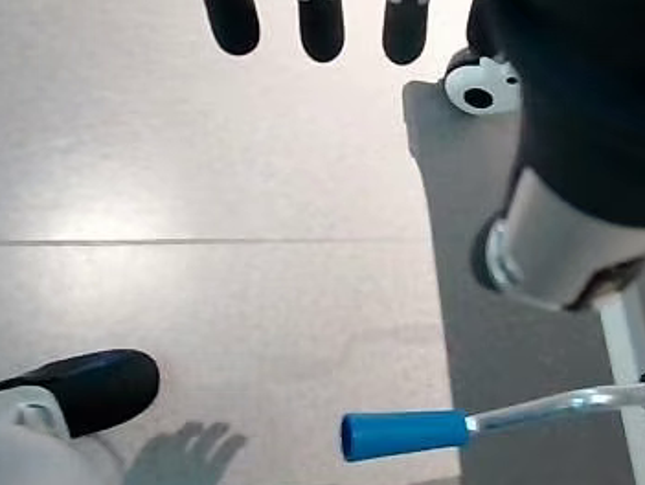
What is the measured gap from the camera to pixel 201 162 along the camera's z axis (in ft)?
2.05

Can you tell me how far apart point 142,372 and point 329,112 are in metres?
0.35

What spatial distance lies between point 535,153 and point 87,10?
684 mm

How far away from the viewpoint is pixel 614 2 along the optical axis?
0.148ft

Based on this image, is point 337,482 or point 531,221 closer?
point 531,221

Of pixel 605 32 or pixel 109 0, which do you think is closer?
pixel 605 32

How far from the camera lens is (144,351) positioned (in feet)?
1.85

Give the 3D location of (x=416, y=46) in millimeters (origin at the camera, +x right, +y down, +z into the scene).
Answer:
(32, -66, 191)

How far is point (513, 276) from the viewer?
77 mm

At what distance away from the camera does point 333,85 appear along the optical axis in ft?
2.26

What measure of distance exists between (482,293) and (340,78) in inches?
12.19

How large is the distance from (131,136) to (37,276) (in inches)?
6.49

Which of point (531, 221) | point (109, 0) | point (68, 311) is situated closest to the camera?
point (531, 221)

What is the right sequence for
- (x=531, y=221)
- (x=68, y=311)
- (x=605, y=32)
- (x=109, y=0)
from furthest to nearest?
1. (x=109, y=0)
2. (x=68, y=311)
3. (x=531, y=221)
4. (x=605, y=32)

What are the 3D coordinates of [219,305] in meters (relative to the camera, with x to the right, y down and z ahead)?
(-0.102, 0.063, 0.591)

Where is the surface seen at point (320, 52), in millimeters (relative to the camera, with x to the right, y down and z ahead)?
(0, -64, 192)

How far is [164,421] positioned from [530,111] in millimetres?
551

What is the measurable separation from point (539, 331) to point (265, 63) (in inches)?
17.87

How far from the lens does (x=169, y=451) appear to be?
0.55 m

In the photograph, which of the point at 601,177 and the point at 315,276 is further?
the point at 315,276

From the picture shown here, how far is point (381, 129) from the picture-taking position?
69.0 cm

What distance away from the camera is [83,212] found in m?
0.59

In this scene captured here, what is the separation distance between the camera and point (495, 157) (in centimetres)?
72.3
